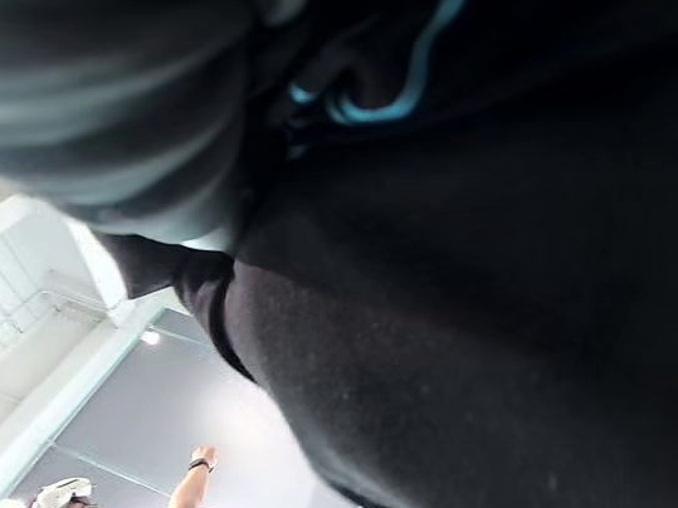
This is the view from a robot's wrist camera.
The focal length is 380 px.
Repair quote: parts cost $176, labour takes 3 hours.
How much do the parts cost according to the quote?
$176

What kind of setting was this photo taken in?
It was taken indoors, in a bright room with pale walls and white beams overhead.

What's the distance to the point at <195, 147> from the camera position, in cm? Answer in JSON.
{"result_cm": 6}

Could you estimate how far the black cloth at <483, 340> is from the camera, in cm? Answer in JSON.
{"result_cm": 7}

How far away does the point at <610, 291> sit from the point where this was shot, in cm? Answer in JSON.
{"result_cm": 7}

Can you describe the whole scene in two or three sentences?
Dark fabric, which looks like someone's clothing, fills most of the view, with a light blue cord near the top and a ribbed grey shape at the upper left. Behind it, at the lower left, are a pale wall and a white ceiling area with beams. A raised arm wearing a dark wristband and part of a person's white headwear show at the bottom.

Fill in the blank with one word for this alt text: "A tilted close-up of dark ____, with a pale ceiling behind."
fabric

